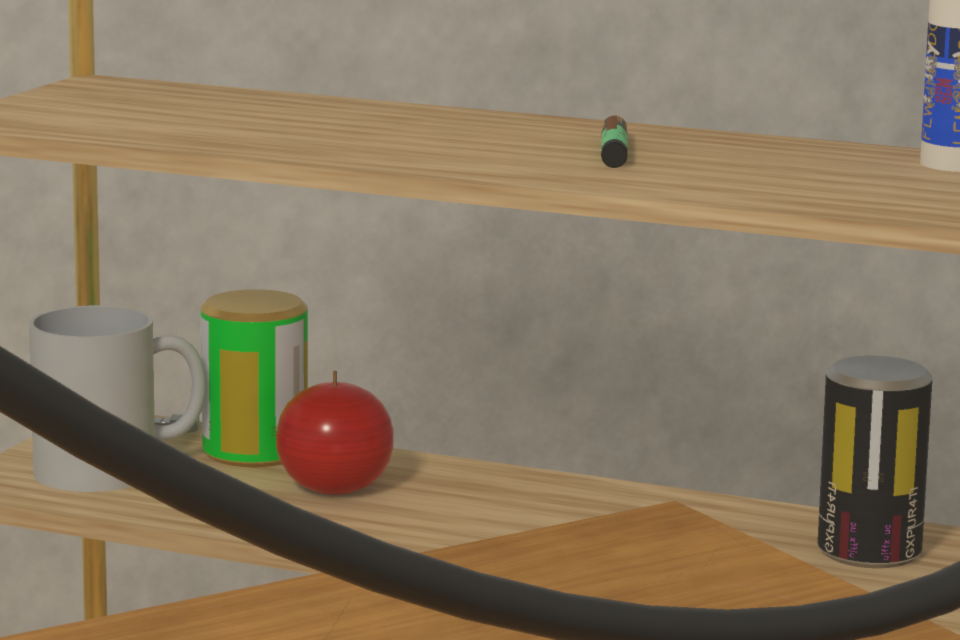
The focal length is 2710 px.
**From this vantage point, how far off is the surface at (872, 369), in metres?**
1.69 metres

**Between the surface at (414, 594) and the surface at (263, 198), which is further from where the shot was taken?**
The surface at (263, 198)

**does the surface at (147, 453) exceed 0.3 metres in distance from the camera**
Yes

